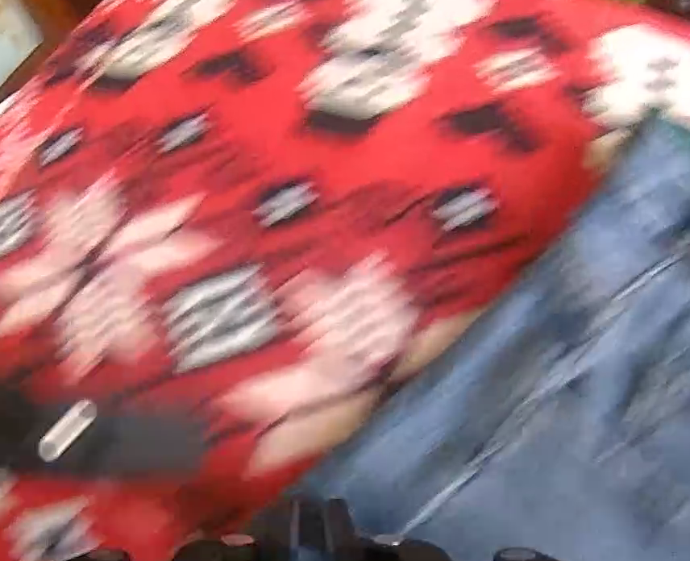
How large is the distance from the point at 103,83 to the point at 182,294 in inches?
6.21

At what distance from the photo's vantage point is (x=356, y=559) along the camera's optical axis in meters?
0.088

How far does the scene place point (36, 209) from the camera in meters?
0.260

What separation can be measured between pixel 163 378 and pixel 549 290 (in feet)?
0.453

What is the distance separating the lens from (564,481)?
0.162 meters

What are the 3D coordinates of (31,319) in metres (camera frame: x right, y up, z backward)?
(-0.132, -0.013, -0.228)

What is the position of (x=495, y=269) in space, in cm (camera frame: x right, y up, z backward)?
(5.5, 0.5, -21.4)

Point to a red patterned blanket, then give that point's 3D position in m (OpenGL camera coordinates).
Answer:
[249,159], at (-0.041, 0.053, -0.255)

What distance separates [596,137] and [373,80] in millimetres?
105

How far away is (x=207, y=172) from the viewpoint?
255 millimetres

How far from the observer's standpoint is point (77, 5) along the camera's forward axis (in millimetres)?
1339

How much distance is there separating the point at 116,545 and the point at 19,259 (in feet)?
0.463

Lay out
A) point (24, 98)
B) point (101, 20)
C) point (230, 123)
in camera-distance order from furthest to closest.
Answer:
point (101, 20), point (24, 98), point (230, 123)

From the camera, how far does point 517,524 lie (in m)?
0.159

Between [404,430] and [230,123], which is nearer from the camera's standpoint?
[404,430]

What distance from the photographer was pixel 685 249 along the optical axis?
0.193 metres

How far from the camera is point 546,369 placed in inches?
7.04

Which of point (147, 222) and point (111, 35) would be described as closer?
point (147, 222)
